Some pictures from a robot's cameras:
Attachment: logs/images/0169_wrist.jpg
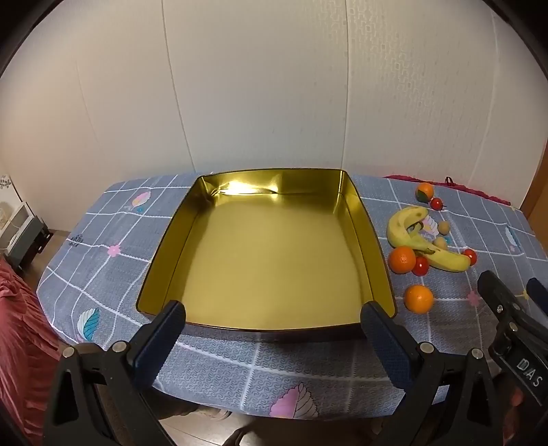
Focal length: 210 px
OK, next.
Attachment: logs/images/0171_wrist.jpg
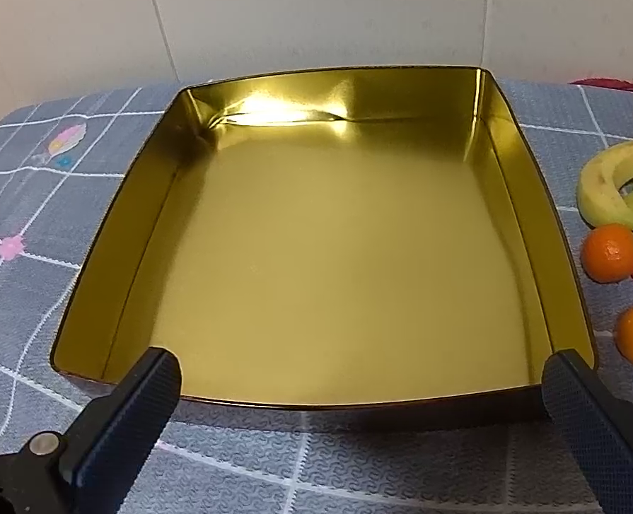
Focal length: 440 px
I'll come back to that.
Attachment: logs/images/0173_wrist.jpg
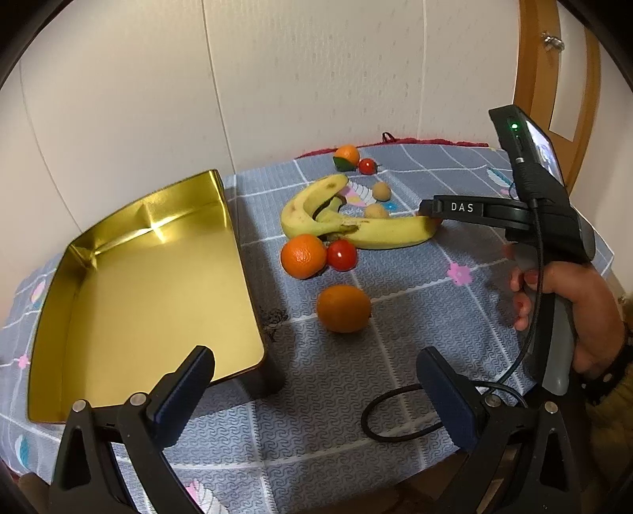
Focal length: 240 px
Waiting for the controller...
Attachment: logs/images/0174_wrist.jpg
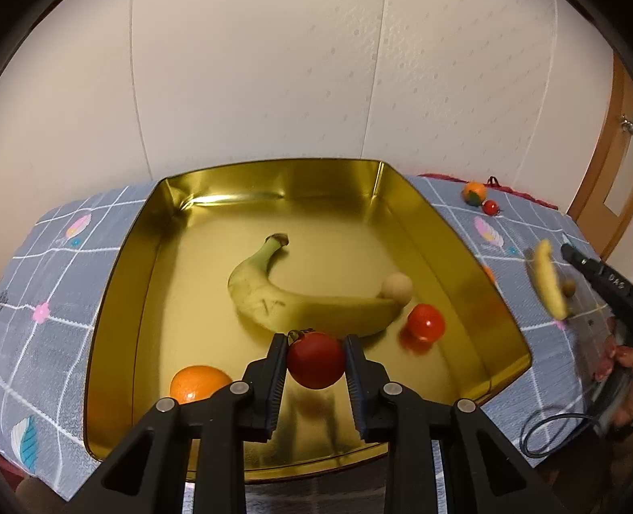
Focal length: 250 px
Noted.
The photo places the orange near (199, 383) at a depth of one hundred nine millimetres.
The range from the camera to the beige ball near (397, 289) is one hundred eighty-five millimetres.
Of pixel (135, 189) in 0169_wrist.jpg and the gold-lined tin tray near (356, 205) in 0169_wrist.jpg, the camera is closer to the gold-lined tin tray near (356, 205) in 0169_wrist.jpg.
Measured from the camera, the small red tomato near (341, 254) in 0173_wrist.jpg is two hundred twelve millimetres away.
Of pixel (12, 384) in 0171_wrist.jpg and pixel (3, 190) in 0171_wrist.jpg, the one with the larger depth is pixel (3, 190) in 0171_wrist.jpg.
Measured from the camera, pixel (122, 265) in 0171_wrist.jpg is two hundred seventy-four millimetres away.
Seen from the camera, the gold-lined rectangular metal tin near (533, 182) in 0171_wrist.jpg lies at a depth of two hundred forty-seven millimetres.
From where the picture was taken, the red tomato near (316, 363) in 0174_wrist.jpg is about one hundred two millimetres away.
